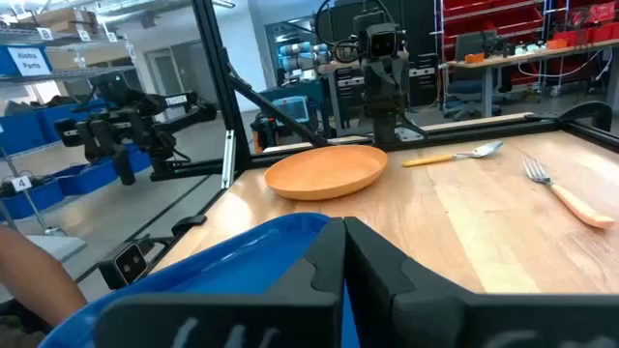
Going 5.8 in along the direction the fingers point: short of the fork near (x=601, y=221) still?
Yes
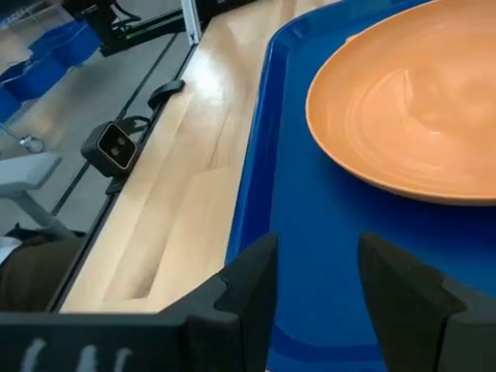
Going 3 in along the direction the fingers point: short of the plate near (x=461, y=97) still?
Yes
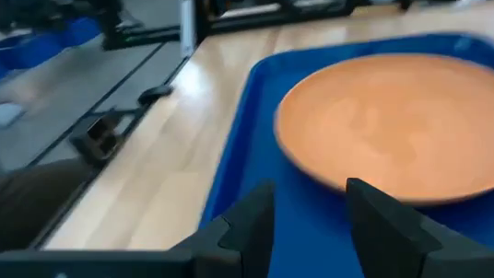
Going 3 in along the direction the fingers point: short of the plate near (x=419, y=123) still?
Yes
